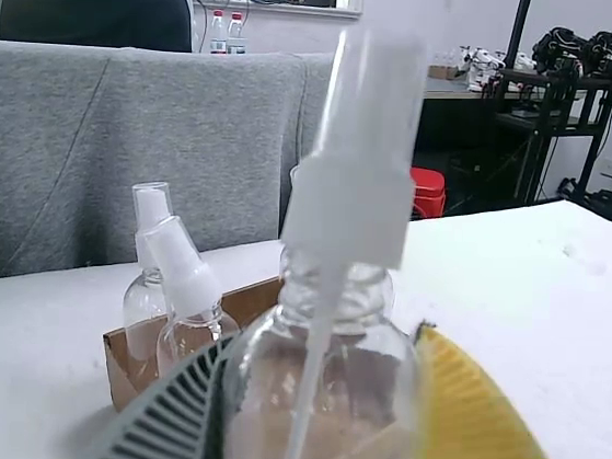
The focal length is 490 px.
Let me check the distance from the spot at column 239, row 294 to the spot at column 316, row 450. (Unit: centimetres)
25.8

Report the depth value at the spot at column 592, row 220. (Unit: centimetres)
68.9

what is distance of the spot at column 316, row 450 to the camera
(Unit: centimetres)
9.7

Could you estimate how far the spot at column 542, row 132 is from the camera? (Unit: centimetres)
182.4

Work out whether the spot at column 239, row 294 or the spot at column 337, row 238 is the more distant one.
spot at column 239, row 294

